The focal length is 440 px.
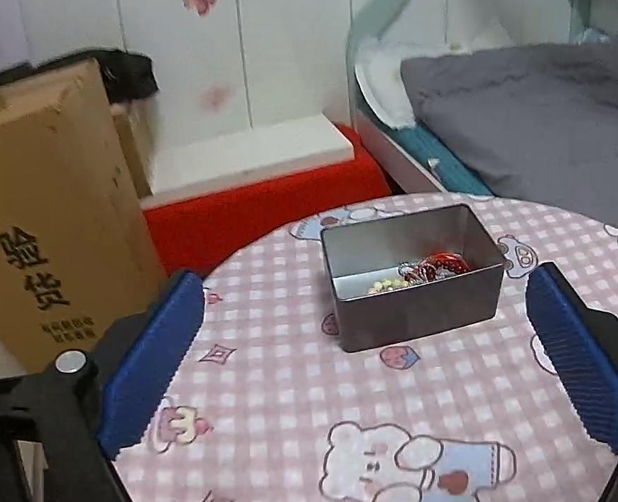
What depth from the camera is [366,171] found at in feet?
4.40

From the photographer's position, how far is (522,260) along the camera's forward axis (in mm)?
421

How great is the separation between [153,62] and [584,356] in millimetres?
1481

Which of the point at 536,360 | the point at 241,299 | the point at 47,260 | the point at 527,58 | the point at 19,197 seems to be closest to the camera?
the point at 536,360

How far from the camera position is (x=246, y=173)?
4.218ft

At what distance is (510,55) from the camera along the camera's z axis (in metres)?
1.27

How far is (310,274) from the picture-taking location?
45.3 cm

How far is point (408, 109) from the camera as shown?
51.63 inches

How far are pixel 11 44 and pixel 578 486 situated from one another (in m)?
1.60

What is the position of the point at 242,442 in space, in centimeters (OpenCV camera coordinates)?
(-5.4, 14.9, 31.5)

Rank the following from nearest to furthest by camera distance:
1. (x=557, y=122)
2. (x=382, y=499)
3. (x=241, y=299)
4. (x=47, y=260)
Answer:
(x=382, y=499), (x=241, y=299), (x=47, y=260), (x=557, y=122)

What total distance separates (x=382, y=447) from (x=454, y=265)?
20.5 cm

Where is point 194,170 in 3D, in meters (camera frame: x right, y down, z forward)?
(-0.357, -0.237, 1.323)

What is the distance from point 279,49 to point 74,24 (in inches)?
28.20

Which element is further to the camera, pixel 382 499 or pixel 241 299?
pixel 241 299

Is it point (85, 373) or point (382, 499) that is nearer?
point (85, 373)

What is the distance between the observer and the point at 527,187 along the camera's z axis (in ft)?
2.88

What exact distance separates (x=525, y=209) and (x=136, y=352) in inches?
19.72

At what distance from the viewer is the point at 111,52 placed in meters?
1.01

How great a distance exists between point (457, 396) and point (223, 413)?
0.18 meters

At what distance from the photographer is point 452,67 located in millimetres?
1264

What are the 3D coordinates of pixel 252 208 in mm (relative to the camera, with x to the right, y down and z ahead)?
(-168, -123, 1299)

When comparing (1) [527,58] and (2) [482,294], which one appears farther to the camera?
(1) [527,58]
